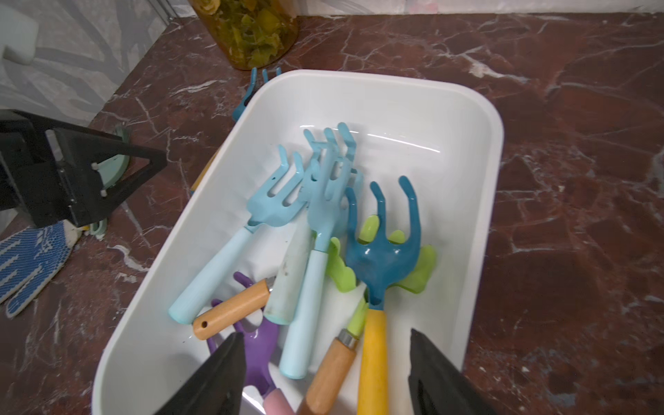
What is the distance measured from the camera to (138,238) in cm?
32.7

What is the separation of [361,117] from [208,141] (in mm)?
246

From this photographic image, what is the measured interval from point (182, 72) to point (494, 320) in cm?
60.6

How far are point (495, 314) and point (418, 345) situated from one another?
0.164m

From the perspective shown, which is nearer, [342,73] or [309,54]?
[342,73]

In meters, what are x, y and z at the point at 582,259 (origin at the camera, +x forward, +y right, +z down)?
(0.199, 0.221, 0.040)

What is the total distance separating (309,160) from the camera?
301mm

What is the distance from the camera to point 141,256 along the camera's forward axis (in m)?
0.313

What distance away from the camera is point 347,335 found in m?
0.204

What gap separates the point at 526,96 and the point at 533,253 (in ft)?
0.568

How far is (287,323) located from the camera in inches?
7.83

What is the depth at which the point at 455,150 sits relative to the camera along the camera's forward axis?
0.227 metres

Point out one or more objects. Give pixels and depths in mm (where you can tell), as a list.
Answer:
- glove (28, 259)
- hand rake (253, 81): 382 mm

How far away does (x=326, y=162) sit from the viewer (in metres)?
0.222

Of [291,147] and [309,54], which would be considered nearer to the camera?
[291,147]

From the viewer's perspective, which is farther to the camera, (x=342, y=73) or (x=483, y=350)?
(x=342, y=73)

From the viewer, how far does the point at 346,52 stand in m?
0.368

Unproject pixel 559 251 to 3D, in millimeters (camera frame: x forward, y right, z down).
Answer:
(205, 207, 35)
